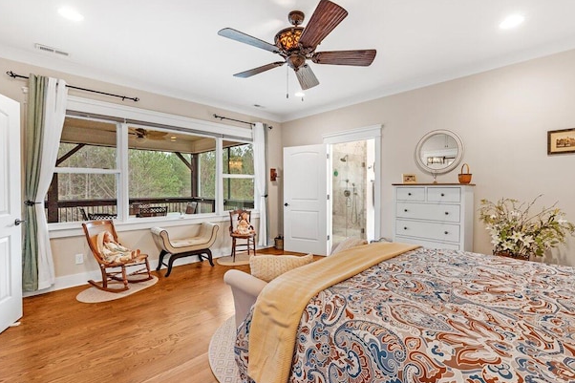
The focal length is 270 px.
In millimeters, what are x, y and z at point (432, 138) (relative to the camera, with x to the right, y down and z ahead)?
(1970, -710, 3685)

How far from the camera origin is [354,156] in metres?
5.69

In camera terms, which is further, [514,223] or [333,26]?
[514,223]

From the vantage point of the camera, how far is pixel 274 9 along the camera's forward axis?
89.2 inches

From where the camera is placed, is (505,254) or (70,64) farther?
(70,64)

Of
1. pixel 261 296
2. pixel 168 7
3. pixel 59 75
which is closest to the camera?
pixel 261 296

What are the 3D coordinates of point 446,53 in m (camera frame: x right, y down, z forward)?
(1.77, -1.52, 3.02)

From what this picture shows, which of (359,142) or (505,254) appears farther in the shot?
(359,142)

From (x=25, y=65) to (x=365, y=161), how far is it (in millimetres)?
5302

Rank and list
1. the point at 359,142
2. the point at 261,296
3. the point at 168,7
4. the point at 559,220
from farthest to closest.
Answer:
the point at 359,142, the point at 559,220, the point at 168,7, the point at 261,296

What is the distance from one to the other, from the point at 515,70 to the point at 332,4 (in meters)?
2.67

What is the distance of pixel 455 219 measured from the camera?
310 centimetres

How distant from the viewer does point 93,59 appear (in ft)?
10.5

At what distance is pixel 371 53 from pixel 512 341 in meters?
2.08

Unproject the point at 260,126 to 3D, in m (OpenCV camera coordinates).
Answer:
(-0.51, -1.23, 5.22)

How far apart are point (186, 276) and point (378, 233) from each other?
2886 mm

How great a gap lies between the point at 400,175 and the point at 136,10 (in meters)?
3.60

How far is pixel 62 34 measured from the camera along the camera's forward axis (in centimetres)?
270

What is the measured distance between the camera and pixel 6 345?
210cm

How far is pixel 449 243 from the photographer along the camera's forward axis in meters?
3.14

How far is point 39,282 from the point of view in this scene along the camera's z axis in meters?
3.05

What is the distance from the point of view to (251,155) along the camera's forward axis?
17.5 ft

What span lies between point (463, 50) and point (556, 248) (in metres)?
2.32
